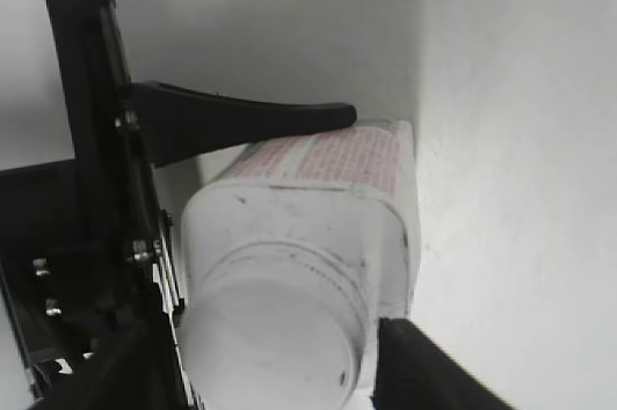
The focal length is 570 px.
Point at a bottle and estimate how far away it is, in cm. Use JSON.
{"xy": [302, 238], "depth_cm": 12.3}
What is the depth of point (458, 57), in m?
0.197
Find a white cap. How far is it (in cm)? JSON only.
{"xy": [273, 328], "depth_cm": 10.8}
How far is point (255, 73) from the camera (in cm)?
21.5
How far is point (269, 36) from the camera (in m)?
0.208
